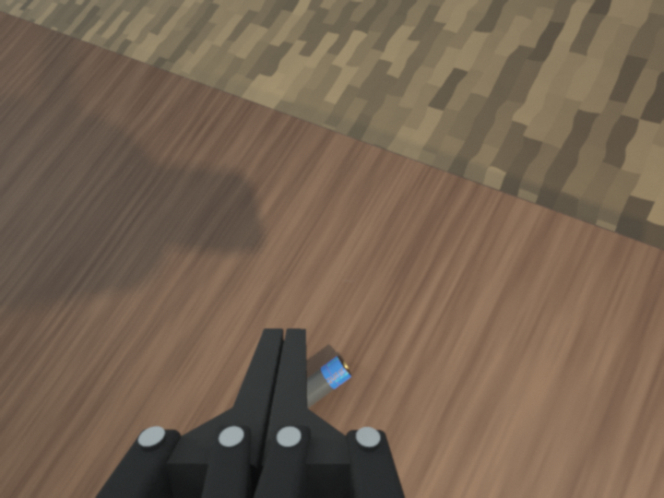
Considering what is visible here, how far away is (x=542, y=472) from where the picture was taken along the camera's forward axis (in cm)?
19.1

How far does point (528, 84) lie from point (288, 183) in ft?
3.092

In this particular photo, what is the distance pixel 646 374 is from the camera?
7.68 inches

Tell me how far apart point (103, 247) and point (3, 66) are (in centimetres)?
30.4

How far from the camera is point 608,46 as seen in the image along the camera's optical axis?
0.955 m

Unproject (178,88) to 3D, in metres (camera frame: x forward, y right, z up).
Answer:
(0.350, -0.141, 0.147)

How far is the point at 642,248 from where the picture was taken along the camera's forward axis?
0.216 meters

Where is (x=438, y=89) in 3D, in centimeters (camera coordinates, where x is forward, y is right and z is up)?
(102.5, 28.7, 42.9)

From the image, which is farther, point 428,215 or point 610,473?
point 428,215

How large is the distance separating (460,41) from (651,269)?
1.053m

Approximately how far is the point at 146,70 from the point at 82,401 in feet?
0.981

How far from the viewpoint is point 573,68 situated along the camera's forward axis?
0.955 meters

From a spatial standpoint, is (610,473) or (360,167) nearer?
(610,473)

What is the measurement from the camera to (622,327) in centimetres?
20.5

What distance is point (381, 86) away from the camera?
107.3 cm

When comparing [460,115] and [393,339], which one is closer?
[393,339]

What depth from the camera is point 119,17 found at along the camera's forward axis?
1.478m
